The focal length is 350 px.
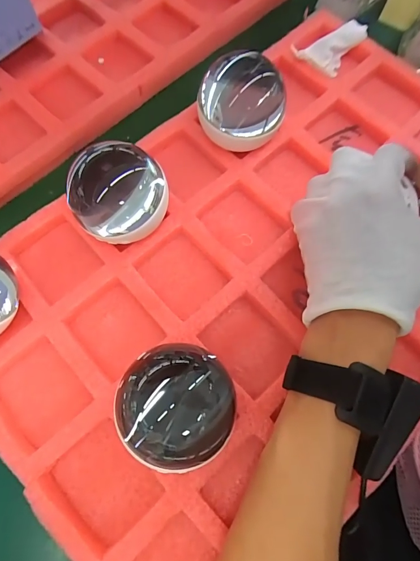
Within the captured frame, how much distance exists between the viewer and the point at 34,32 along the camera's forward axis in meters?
0.387

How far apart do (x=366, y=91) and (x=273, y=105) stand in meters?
0.124

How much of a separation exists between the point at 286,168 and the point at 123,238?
171mm

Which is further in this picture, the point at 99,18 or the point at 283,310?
the point at 99,18

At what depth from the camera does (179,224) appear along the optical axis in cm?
30.0

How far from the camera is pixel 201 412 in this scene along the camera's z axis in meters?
0.213

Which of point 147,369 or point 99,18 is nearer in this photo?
point 147,369

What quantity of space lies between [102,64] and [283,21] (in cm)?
25.2

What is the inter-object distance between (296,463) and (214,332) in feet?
0.386

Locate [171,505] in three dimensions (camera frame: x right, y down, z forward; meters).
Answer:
(-0.025, 0.149, 0.234)

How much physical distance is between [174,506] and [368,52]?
45.3cm

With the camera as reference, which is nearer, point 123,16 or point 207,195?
point 207,195

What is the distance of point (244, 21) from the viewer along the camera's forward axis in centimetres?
42.2

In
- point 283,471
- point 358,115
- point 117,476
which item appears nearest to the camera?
point 283,471

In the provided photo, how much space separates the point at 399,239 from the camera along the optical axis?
22.3 centimetres

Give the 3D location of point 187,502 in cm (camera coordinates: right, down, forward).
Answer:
(-1.5, 14.8, 23.4)

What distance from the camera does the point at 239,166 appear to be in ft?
1.054

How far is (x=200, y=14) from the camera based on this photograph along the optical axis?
0.400 meters

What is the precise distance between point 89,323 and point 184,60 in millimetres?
304

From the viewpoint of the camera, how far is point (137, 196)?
0.273 metres

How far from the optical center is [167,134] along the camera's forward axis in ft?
1.102

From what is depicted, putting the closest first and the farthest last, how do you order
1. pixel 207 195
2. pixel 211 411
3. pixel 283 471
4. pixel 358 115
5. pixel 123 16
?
pixel 283 471, pixel 211 411, pixel 207 195, pixel 358 115, pixel 123 16

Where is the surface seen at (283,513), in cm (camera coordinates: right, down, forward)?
(3.9, 12.2, 18.5)
